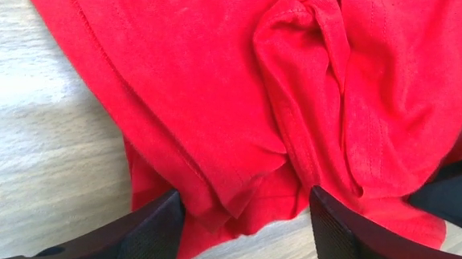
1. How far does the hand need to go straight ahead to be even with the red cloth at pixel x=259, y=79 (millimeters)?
52 millimeters
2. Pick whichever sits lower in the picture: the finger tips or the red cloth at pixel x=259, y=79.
the finger tips
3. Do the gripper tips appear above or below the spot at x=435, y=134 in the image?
below
